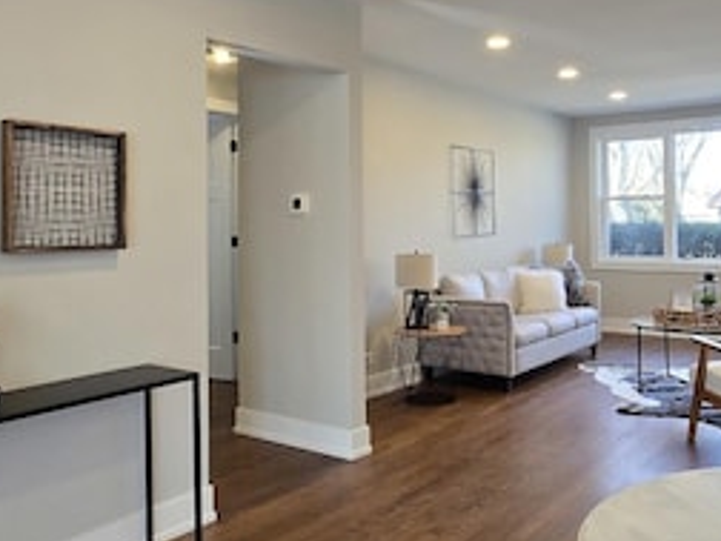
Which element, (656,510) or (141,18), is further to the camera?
(141,18)

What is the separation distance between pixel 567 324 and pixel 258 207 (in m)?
3.17

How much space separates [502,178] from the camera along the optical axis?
292 inches

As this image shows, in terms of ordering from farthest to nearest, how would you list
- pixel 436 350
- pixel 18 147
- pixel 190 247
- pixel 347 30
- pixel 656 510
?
pixel 436 350 > pixel 347 30 > pixel 190 247 > pixel 18 147 > pixel 656 510

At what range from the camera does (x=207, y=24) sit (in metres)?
3.28

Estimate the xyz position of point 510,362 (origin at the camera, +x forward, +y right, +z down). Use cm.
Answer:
(561, 111, 65)

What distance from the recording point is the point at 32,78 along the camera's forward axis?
105 inches

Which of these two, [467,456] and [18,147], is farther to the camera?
[467,456]

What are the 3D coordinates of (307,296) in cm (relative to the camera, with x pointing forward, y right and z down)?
(427, -29, 13)

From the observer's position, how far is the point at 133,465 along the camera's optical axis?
308 centimetres

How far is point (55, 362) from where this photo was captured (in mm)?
2813

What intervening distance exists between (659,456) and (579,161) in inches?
205

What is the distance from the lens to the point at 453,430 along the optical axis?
4.68 meters

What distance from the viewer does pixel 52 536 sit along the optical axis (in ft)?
9.34

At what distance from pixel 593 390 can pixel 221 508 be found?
314cm

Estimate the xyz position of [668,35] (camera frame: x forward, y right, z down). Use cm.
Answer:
(479, 203, -155)

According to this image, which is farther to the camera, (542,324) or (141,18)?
(542,324)

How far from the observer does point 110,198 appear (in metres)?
2.94

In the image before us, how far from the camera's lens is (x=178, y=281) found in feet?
10.6

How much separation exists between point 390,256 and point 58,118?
345 cm

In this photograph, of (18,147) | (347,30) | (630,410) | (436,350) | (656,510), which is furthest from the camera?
(436,350)

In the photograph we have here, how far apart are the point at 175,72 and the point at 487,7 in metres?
1.91

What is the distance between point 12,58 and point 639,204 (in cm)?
724
